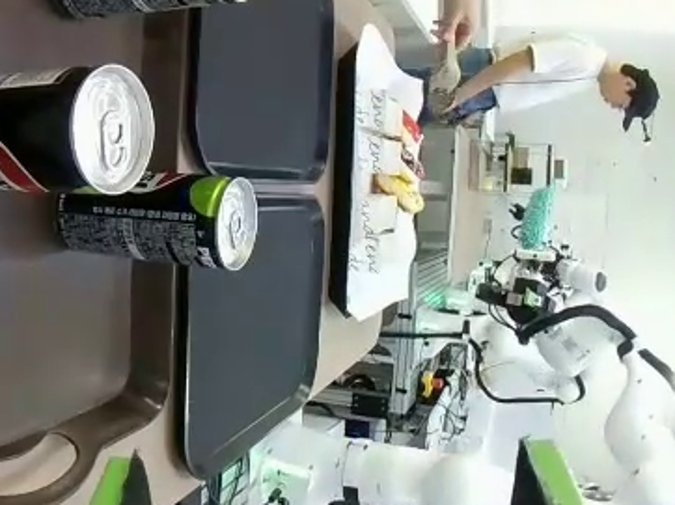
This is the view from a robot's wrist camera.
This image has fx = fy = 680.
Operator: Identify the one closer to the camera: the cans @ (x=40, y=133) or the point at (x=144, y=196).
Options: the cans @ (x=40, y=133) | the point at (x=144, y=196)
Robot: the cans @ (x=40, y=133)
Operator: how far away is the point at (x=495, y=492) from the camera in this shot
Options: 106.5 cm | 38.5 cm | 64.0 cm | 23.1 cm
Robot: 106.5 cm
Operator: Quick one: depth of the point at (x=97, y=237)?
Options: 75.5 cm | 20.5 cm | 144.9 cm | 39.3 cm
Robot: 39.3 cm
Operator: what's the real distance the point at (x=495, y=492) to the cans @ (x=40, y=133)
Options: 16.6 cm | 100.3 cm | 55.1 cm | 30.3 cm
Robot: 100.3 cm
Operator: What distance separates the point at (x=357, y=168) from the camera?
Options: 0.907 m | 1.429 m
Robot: 0.907 m
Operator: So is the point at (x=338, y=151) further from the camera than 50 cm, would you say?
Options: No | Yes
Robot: Yes
